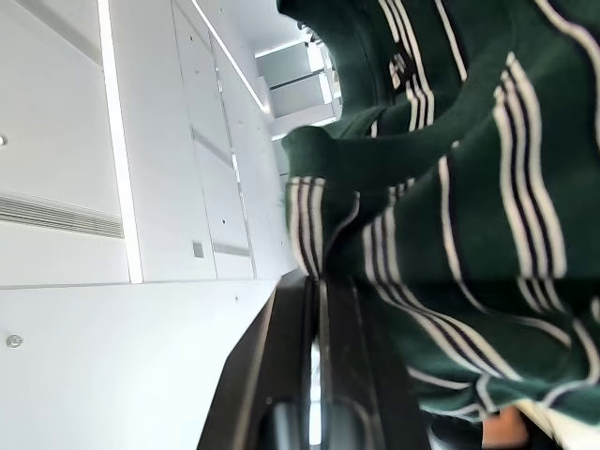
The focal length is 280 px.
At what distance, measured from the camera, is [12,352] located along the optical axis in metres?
1.06

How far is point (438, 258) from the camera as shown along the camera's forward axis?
0.264 feet

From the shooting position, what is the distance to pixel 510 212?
0.256ft

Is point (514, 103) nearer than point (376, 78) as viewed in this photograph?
Yes

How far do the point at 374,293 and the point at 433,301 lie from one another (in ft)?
0.06

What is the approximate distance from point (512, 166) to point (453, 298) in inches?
1.57

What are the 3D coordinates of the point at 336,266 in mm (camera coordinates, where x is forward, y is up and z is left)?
(91, -7, -9)

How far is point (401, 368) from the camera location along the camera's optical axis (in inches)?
2.36

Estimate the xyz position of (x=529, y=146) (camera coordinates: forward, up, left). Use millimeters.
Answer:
(77, 26, -60)

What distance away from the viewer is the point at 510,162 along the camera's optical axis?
0.08 metres

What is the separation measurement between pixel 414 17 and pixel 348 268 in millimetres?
146

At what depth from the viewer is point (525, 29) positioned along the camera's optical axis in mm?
87

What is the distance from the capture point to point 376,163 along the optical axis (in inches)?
3.94

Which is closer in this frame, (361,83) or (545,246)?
(545,246)

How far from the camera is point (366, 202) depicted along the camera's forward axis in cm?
9.2

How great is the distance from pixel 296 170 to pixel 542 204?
0.228 ft

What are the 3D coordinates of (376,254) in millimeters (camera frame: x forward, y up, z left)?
(85, -3, -21)

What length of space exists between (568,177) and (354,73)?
0.15 metres

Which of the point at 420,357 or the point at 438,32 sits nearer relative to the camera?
the point at 420,357

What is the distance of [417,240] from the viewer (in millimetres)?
81

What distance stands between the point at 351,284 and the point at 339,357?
0.03 meters
